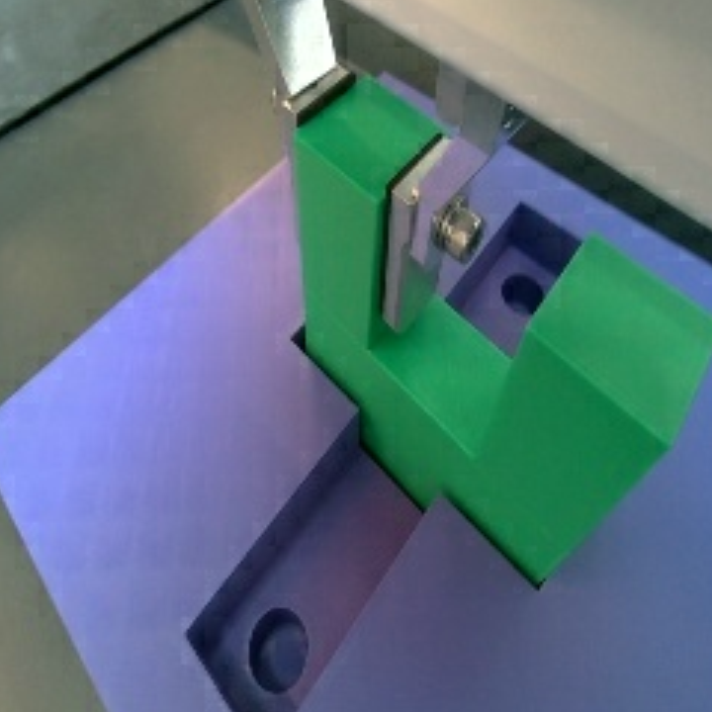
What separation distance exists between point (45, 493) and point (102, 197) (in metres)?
0.196

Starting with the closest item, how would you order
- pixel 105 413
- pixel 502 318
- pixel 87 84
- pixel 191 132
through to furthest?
1. pixel 105 413
2. pixel 502 318
3. pixel 191 132
4. pixel 87 84

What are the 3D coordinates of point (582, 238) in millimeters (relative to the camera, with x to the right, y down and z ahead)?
(95, -37, 196)

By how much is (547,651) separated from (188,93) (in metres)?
0.354

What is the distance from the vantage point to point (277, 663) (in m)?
0.153

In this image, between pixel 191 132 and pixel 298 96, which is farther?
pixel 191 132

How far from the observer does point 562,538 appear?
0.120 meters

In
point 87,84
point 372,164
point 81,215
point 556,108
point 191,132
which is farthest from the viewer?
point 87,84

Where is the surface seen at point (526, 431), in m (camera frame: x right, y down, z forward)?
(0.041, 0.014, 0.113)

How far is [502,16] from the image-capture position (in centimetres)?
7.0

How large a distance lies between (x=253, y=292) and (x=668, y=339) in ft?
0.455

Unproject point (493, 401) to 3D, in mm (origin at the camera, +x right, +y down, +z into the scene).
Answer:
(42, 10, 142)

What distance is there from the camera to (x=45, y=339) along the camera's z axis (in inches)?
9.58

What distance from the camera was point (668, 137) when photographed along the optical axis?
62 millimetres

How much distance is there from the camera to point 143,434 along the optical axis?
0.157 m

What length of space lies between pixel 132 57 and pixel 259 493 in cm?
34.9

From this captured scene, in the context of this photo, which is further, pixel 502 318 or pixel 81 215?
pixel 81 215

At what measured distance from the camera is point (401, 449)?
0.160m

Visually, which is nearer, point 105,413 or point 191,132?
point 105,413

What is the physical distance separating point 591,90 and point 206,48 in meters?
0.383

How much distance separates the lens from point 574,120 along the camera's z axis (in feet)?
0.226

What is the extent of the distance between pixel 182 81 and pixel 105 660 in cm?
32.7

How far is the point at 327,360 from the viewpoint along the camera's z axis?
0.168 m
